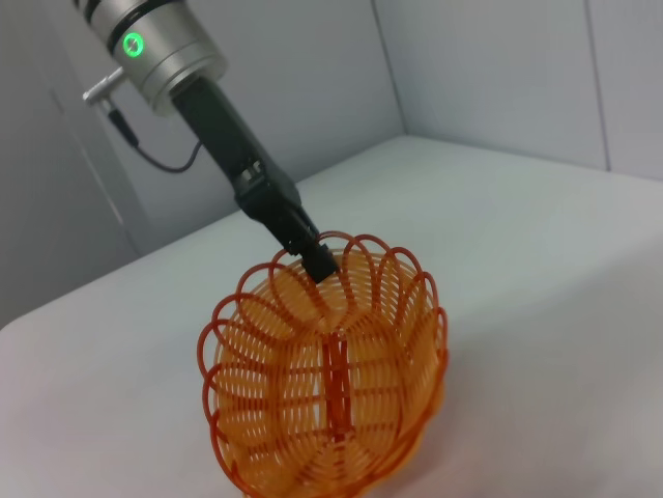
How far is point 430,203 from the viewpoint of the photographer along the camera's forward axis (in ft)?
2.27

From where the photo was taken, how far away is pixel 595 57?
573 mm

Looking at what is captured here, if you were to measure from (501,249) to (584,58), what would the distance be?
0.20 metres

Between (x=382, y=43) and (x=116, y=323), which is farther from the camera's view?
(x=382, y=43)

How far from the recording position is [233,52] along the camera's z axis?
84.4cm

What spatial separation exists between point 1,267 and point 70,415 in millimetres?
783

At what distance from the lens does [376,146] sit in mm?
962

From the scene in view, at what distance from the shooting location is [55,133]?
1153 millimetres

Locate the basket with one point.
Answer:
[328,380]

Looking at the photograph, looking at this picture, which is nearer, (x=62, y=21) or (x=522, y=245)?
(x=522, y=245)

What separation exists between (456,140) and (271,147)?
0.855ft

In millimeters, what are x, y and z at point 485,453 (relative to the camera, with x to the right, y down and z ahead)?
(83, 114, 355)

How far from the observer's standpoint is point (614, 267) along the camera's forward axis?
1.553 ft

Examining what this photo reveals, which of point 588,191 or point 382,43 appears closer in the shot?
point 588,191

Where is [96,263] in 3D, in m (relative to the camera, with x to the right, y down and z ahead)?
(-0.480, 0.025, 1.255)

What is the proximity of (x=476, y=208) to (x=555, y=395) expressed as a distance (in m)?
0.30

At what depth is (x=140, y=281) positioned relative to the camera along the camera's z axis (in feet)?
2.57

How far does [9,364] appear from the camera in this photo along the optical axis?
2.259ft
